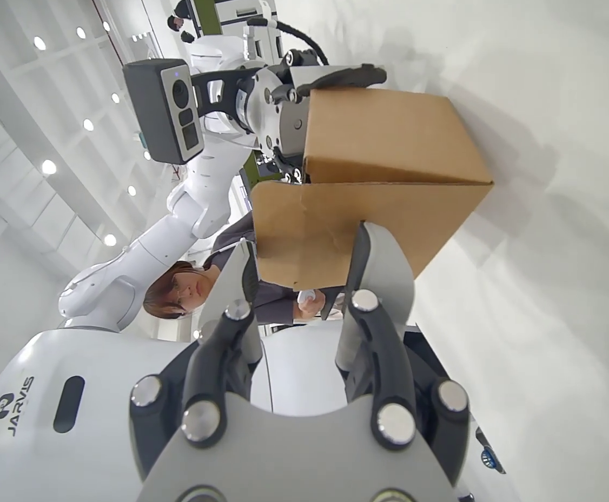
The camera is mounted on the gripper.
the surface at (522, 159) z-depth (centimetres): 11.1
viewer distance to the surface at (474, 488) (centimetres): 144.6
the surface at (529, 51) depth estimate (centimetres): 9.0
range the surface at (233, 346) to the surface at (310, 272) (centimetres): 7.2
sensor-to-surface at (233, 346) distance (centimetres): 7.6
which farther the surface at (484, 78) vs the surface at (110, 191): surface at (110, 191)
range to the surface at (310, 272) (centimetres): 14.2
